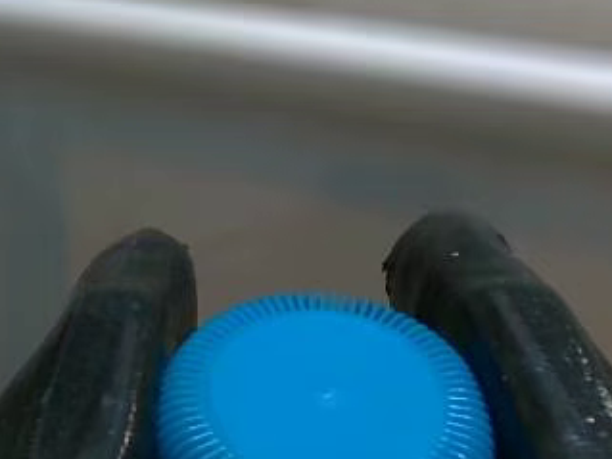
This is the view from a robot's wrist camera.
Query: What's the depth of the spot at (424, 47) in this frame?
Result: approx. 0.192 m
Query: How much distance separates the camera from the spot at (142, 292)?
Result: approx. 0.076 m
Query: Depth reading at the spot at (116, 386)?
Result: approx. 0.065 m
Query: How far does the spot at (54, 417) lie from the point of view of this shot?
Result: approx. 0.061 m
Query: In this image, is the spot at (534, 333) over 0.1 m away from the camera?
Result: no
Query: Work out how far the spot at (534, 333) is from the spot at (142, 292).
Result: approx. 0.037 m
